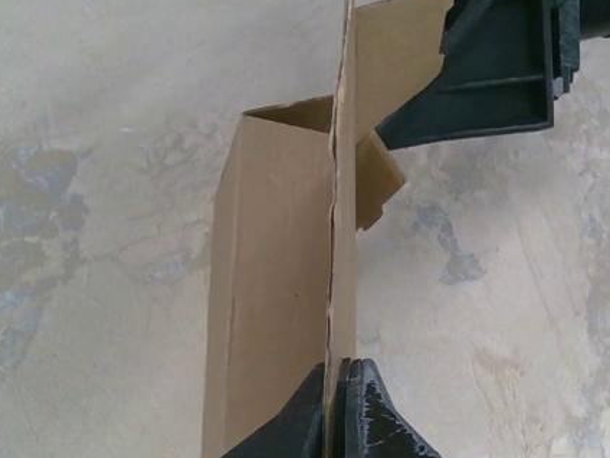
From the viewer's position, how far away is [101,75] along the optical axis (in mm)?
366

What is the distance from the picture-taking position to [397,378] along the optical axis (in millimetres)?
344

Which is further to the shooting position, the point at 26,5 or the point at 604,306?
the point at 604,306

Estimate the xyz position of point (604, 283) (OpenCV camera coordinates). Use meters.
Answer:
(0.206, 0.037, 0.405)

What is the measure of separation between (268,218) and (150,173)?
0.389 ft

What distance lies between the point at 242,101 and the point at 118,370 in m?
0.171

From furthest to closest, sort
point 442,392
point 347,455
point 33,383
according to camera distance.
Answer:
point 442,392 > point 33,383 > point 347,455

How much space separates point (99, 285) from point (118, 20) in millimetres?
160

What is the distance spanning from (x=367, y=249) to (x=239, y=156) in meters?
0.126

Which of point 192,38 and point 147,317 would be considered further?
point 192,38

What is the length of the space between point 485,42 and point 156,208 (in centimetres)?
18.9

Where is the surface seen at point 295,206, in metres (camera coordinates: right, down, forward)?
(-0.003, -0.009, 0.262)

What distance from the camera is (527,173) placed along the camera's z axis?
0.421 metres

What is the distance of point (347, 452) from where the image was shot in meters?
0.093

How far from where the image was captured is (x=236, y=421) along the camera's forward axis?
22.8cm

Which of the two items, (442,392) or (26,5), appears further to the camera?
(26,5)

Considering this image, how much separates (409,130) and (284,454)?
0.220 meters

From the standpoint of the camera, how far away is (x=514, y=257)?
0.393 meters

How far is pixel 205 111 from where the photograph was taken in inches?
14.73

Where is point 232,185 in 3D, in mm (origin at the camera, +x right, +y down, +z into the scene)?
(-30, -19, 276)

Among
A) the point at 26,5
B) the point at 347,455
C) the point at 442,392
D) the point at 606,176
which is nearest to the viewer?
the point at 347,455

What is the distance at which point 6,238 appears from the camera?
1.052 feet

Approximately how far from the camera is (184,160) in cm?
36.0
